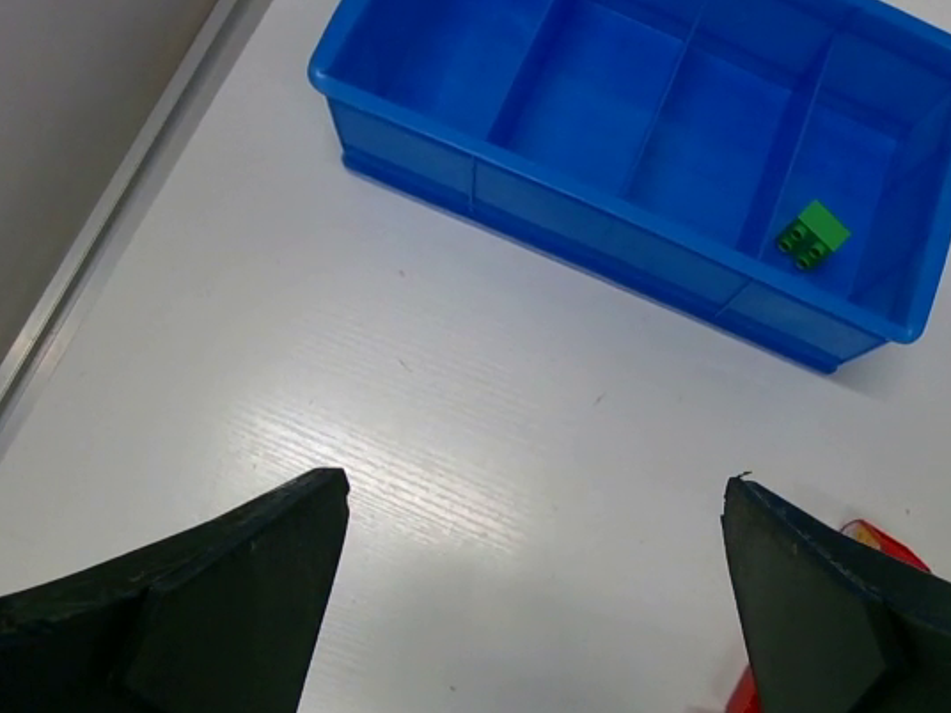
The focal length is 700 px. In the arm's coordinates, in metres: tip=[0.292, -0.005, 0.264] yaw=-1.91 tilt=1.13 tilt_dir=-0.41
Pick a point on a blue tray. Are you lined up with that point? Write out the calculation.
Blue tray: at (639, 128)
Spot straight below the gripper: (477, 550)
Offset right in the image ~ 0.093 m
Offset up in the image ~ 0.272 m
Image right, in the arm's axes = (cos(yaw), sin(yaw)) = (cos(-1.91), sin(-1.91)) = (-0.333, -0.943)
Image up, in the arm's axes = (-sin(yaw), cos(yaw)) = (0.943, -0.333)
Move = offset right * image right + offset up * image up = 0.093 * (-0.333, -0.943) + 0.272 * (0.943, -0.333) = (0.226, -0.178) m
Goal = tip + move = (0.292, -0.005) + (0.226, -0.178) = (0.518, -0.183) m
Length of the move = sqrt(0.226**2 + (-0.178)**2) = 0.288 m
Lined up (within 0.02 m)? 0.288 >= 0.02, so no
